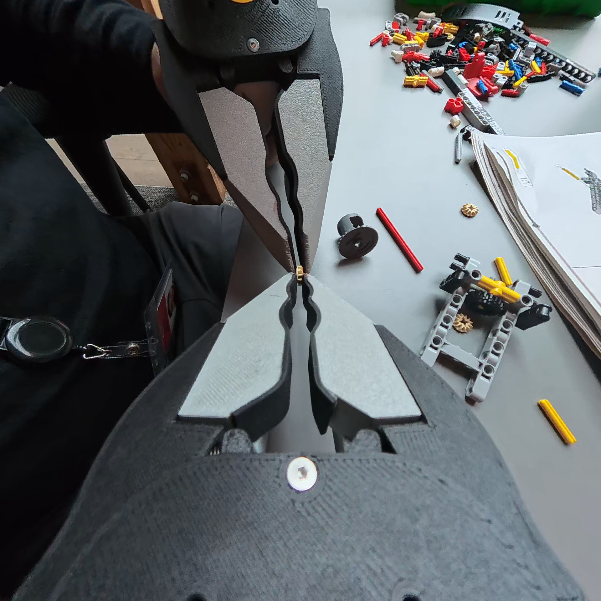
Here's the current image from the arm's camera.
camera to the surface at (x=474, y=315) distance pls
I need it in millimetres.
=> 174
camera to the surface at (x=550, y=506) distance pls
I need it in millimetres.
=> 131
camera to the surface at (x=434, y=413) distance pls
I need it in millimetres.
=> 65
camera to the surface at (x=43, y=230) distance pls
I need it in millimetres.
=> 175
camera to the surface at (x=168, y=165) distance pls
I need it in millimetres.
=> 946
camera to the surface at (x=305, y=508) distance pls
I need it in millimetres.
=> 45
